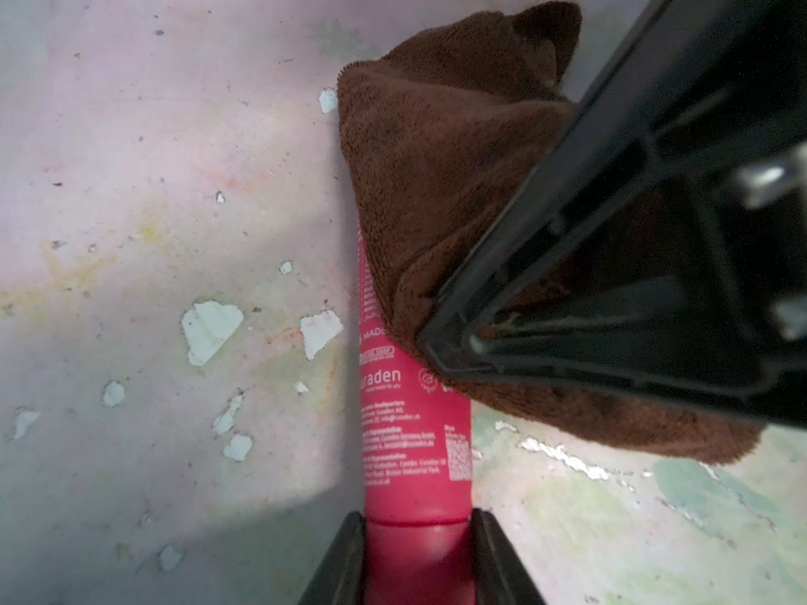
<question>Quick one: fingertip distance to the pink tube at column 417, row 459 in cm?</question>
<answer>1.9 cm.</answer>
<question>Tell me the sideways distance I'd have to cover to line up with the brown cloth at column 410, row 127. Answer in cm.</question>
<answer>0.3 cm left.</answer>
<question>Homework: in the wrist camera image, how far above or below the gripper axis is the brown cloth at column 410, row 127 in cm?</question>
<answer>9.1 cm up.</answer>
<question>How much farther forward along the gripper's axis is the brown cloth at column 410, row 127 than the fingertips in cm?</question>
<answer>6.2 cm.</answer>
